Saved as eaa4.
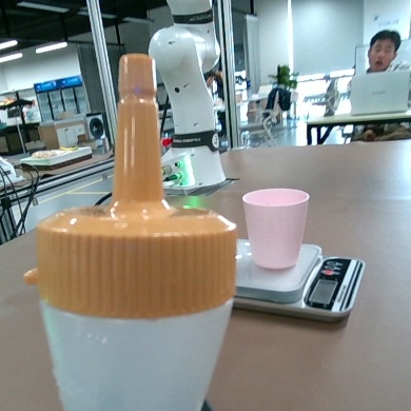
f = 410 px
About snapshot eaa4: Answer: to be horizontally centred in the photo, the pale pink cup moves left.
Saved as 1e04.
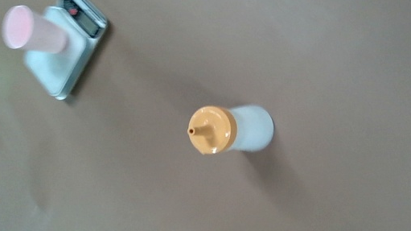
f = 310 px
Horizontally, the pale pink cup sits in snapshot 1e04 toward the left.
